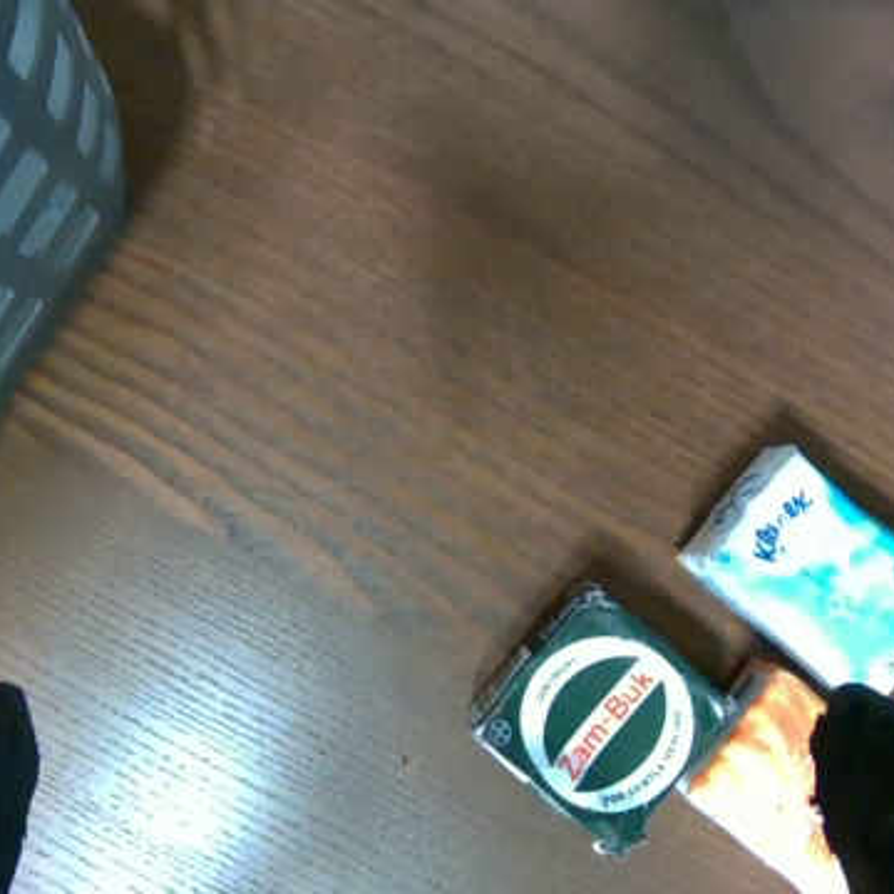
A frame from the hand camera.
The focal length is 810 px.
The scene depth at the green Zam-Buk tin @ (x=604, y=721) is 26.0 cm.
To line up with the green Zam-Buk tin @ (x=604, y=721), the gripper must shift right.
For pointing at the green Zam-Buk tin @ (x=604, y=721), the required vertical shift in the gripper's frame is down.
